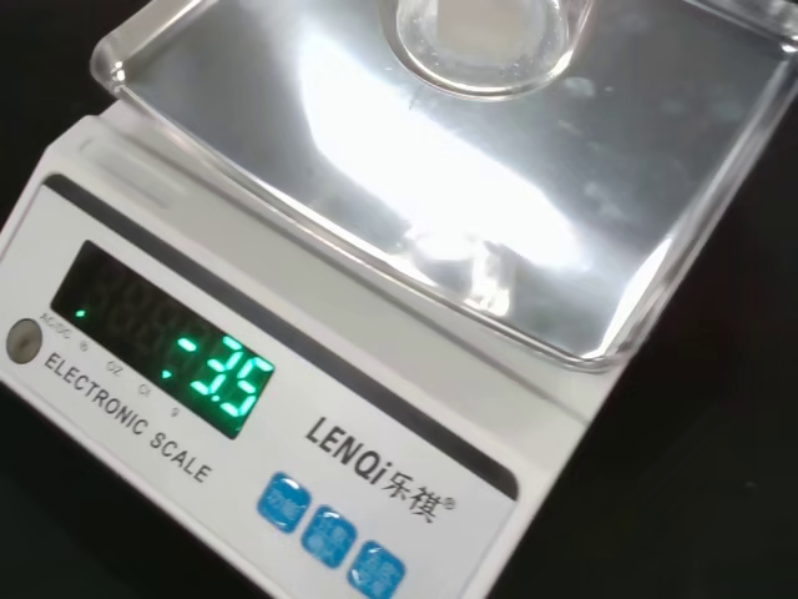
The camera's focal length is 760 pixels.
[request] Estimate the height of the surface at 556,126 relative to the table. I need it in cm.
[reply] 7.2 centimeters
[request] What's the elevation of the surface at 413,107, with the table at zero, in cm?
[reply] 7.2 centimeters
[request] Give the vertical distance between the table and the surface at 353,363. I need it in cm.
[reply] 5.7 centimeters
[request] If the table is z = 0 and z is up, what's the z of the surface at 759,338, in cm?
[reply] 0.0 centimeters
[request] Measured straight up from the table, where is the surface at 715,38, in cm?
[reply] 7.3 centimeters
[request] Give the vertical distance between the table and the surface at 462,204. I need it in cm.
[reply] 7.2 centimeters
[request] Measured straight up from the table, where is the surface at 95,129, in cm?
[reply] 5.8 centimeters
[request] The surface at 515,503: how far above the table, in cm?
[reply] 5.7 centimeters
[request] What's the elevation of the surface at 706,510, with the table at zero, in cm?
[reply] 0.0 centimeters
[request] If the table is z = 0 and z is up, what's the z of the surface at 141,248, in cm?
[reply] 5.3 centimeters
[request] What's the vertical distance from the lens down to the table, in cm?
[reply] 25.9 centimeters
